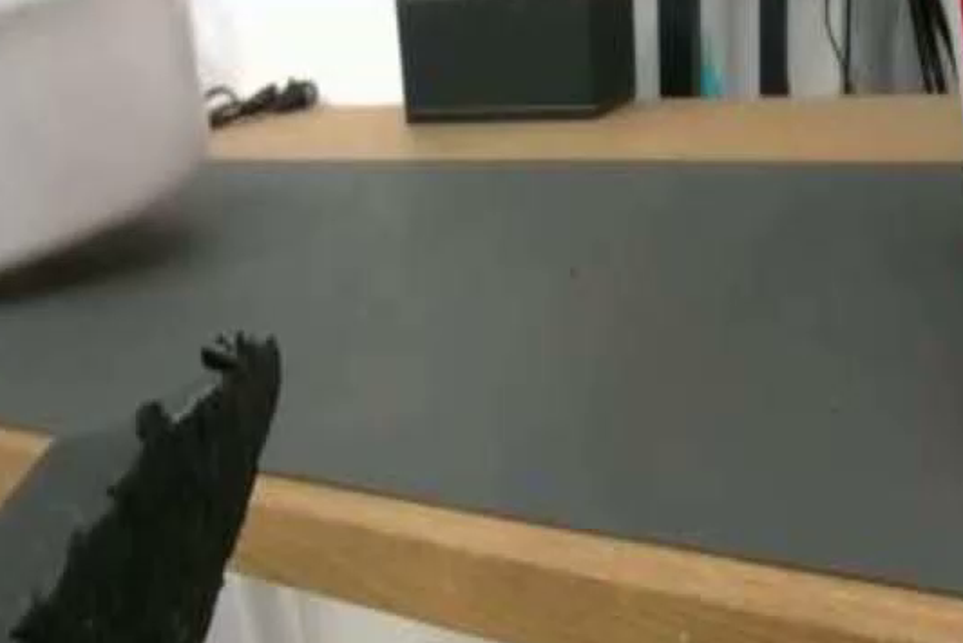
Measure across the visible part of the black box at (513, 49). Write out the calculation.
True span ≈ 22.4 cm
Edge pixels: (402, 58), (633, 41)
Apparent span = sqrt((633 - 402)^2 + (58 - 41)^2) = 232 px
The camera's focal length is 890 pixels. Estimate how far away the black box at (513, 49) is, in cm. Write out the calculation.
Distance = focal length * true span / apparent span = 890 * 22.4 / 232 = 85.9 cm
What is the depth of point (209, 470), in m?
0.106
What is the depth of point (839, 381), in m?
0.328
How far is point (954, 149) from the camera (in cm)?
61.1
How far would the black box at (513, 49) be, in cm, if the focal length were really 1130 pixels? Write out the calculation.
Distance = focal length * true span / apparent span = 1130 * 22.4 / 232 = 109.1 cm
